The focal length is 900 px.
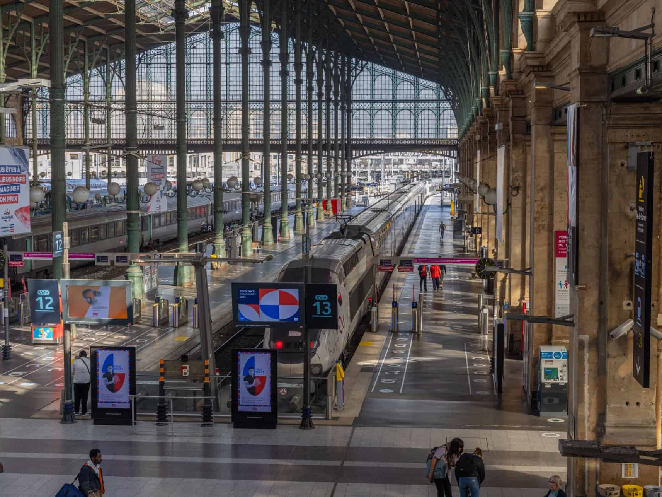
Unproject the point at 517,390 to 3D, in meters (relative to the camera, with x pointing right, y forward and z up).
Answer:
(5.20, 24.97, -3.96)

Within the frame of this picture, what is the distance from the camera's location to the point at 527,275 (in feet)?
95.5

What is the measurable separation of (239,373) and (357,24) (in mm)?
61603

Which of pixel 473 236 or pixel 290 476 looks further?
pixel 473 236

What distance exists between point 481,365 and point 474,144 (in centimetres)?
3776

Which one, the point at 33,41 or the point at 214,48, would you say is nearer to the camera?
the point at 214,48

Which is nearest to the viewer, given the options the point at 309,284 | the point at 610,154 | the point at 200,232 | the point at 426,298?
the point at 610,154

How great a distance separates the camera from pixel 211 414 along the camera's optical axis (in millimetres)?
21492

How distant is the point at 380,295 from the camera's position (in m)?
45.2

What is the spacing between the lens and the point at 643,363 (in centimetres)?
1349

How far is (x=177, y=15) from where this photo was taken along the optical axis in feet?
135

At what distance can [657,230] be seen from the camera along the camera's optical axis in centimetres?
1581

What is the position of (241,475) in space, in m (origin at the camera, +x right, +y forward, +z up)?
(-1.77, 17.73, -4.49)

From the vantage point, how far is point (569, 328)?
23.0m

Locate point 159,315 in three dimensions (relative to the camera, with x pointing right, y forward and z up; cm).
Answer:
(-665, 3480, -261)

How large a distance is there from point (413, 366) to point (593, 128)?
1345 cm

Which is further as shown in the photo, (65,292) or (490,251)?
(490,251)

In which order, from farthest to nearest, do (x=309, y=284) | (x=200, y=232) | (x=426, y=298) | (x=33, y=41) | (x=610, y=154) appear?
(x=200, y=232)
(x=33, y=41)
(x=426, y=298)
(x=309, y=284)
(x=610, y=154)

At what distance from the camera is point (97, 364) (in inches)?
844

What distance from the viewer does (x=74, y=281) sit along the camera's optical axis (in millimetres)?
22474

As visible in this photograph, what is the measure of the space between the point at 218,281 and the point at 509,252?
20.0 m

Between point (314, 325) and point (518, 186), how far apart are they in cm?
1088

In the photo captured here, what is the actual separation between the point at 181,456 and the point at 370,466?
4.05m
